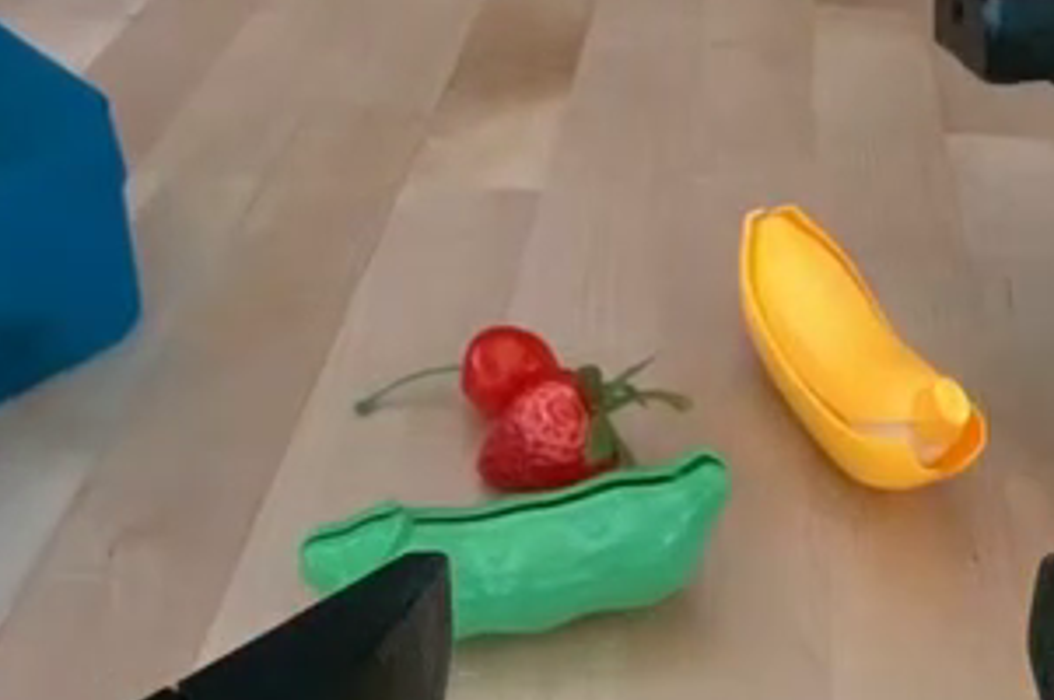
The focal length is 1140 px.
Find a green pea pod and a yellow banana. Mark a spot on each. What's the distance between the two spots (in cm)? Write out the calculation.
Green pea pod: pixel (527, 551), depth ≈ 23.7 cm
Yellow banana: pixel (856, 351), depth ≈ 27.6 cm
Gap across the image ≈ 8.8 cm
Depth gap = 27.6 - 23.7 = 3.9 cm
Straight-line distance = √(gap across the image² + depth gap²) = √(8.8² + 3.9²) = 9.6 cm
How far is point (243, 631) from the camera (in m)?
0.247
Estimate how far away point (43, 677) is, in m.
0.236
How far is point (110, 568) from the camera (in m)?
0.257
